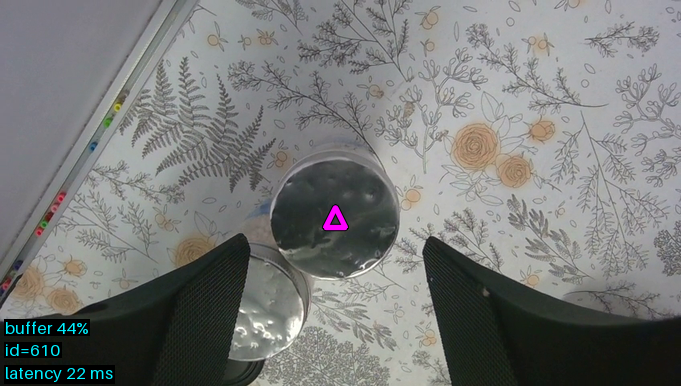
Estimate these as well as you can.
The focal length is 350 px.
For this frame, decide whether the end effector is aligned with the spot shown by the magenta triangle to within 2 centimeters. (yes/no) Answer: Yes.
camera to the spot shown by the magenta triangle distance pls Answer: Close to 14.6 centimeters.
